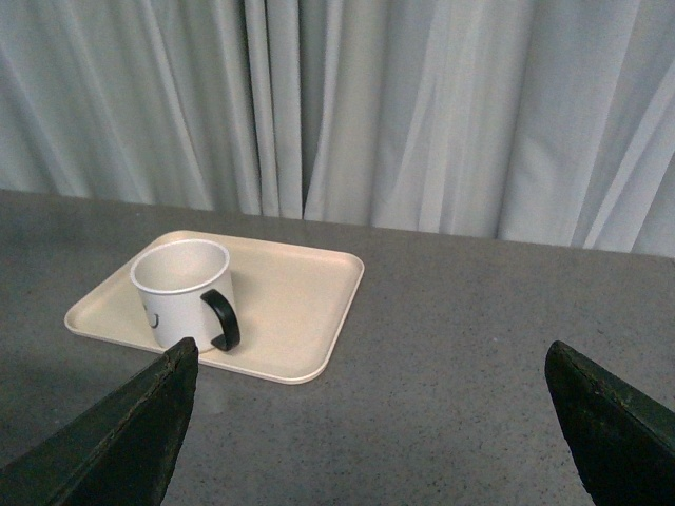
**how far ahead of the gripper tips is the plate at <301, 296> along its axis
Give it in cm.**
34.2cm

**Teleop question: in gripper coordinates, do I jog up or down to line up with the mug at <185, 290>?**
down

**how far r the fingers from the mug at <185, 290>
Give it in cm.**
31.3cm

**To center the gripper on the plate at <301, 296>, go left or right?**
left

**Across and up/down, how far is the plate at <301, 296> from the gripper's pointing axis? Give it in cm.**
5.4cm to the left, then 22.6cm down

